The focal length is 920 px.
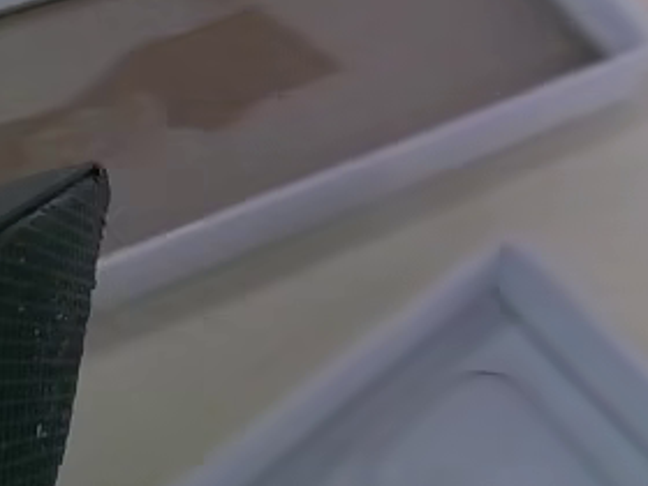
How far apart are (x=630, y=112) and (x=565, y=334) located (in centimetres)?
7.9

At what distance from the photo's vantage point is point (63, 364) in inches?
3.52

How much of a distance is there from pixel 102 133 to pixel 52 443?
0.15m

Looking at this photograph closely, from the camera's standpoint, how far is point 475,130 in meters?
0.23

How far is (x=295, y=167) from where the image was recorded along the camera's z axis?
0.757ft

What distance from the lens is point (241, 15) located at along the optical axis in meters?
0.25

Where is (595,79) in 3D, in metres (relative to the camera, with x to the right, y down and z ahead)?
(0.072, -0.043, 0.238)

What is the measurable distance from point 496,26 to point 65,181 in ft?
0.64

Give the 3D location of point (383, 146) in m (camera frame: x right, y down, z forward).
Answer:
(0.015, -0.025, 0.235)

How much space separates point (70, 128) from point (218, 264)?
0.176 ft

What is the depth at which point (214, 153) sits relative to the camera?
0.757ft

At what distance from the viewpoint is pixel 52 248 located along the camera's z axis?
0.09m

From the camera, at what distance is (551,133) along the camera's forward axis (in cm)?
24.3

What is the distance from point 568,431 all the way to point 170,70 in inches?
5.29

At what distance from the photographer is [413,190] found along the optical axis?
23.1 cm

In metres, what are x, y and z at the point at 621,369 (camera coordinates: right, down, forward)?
(0.064, 0.027, 0.200)

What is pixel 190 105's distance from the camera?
0.780ft
